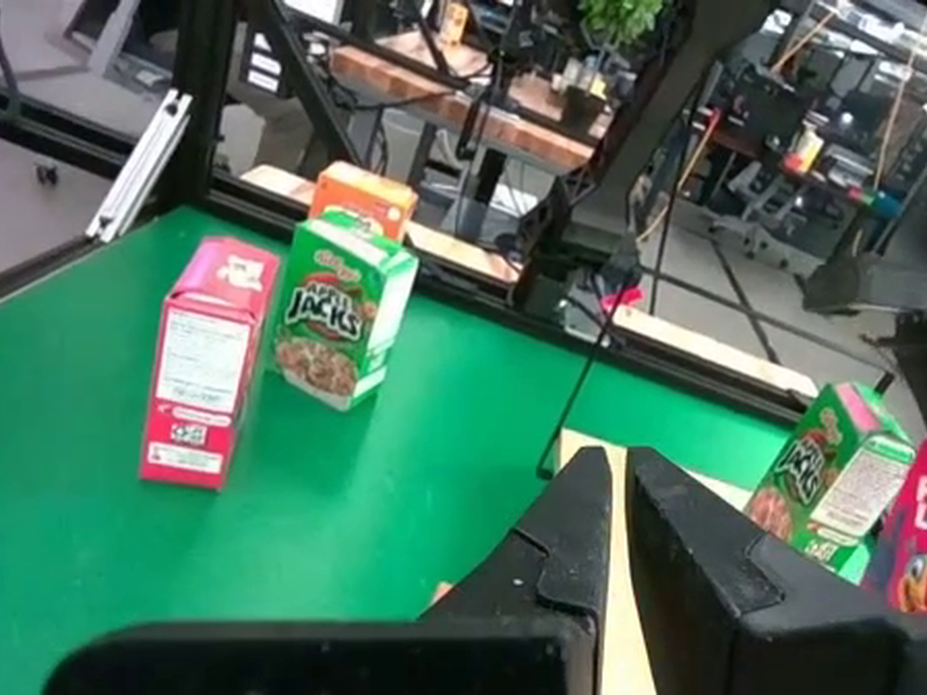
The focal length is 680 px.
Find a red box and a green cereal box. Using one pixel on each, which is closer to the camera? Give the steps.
Red box: at (218, 303), depth ≈ 32.4 cm
Green cereal box: at (350, 272), depth ≈ 43.8 cm
Comparison: 32.4 < 43.8
Closer to the camera: red box
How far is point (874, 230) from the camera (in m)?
4.624
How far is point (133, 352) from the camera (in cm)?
45.3
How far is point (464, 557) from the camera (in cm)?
41.7
